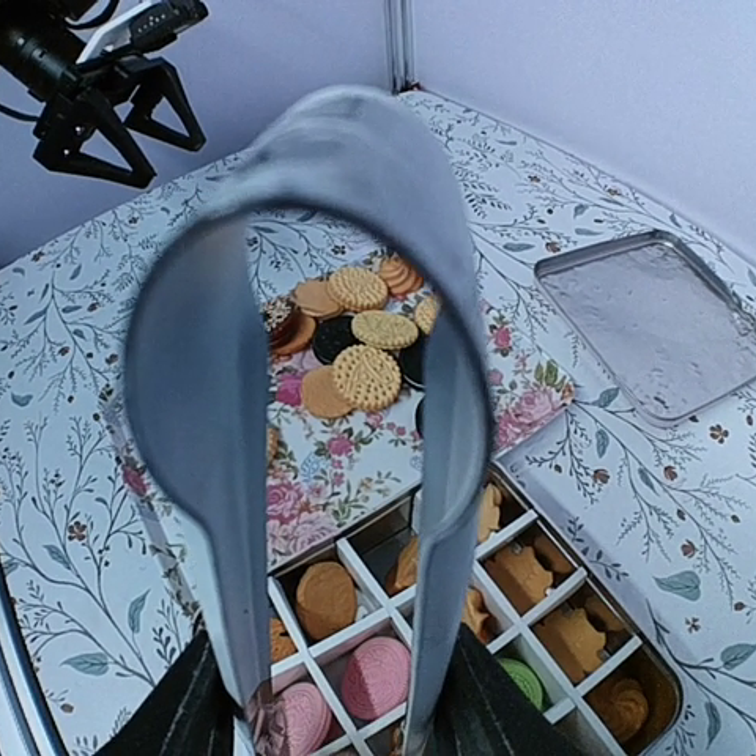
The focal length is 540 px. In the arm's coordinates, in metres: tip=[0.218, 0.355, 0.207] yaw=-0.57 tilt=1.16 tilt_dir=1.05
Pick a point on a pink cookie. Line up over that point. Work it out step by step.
Pink cookie: pixel (377, 678)
Where the gripper would land: (371, 712)
Offset right in the image: about 0.004 m
Offset up in the image: about 0.017 m
Image right, in the arm's axes = (cos(yaw), sin(yaw)) = (cos(-0.57), sin(-0.57)) = (0.842, -0.540)
Image up, in the arm's axes = (-sin(yaw), cos(yaw)) = (0.540, 0.842)
Move = offset right * image right + offset up * image up = 0.004 * (0.842, -0.540) + 0.017 * (0.540, 0.842) = (0.013, 0.012) m
Target = tip + move = (0.218, 0.355) + (0.013, 0.012) = (0.231, 0.367) m
Distance to move = sqrt(0.013^2 + 0.012^2) = 0.018 m
Already lined up (within 0.02 m)? 0.018 < 0.02, so yes
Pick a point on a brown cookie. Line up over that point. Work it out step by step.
Brown cookie: pixel (320, 400)
Where the gripper would land: (371, 712)
Offset right in the image: about -0.024 m
Offset up in the image: about 0.204 m
Image right, in the arm's axes = (cos(yaw), sin(yaw)) = (cos(-0.57), sin(-0.57)) = (0.842, -0.540)
Image up, in the arm's axes = (-sin(yaw), cos(yaw)) = (0.540, 0.842)
Move = offset right * image right + offset up * image up = -0.024 * (0.842, -0.540) + 0.204 * (0.540, 0.842) = (0.090, 0.185) m
Target = tip + move = (0.218, 0.355) + (0.090, 0.185) = (0.308, 0.540) m
Distance to move = sqrt(0.090^2 + 0.185^2) = 0.206 m
Already lined up (within 0.02 m)? 0.206 >= 0.02, so no
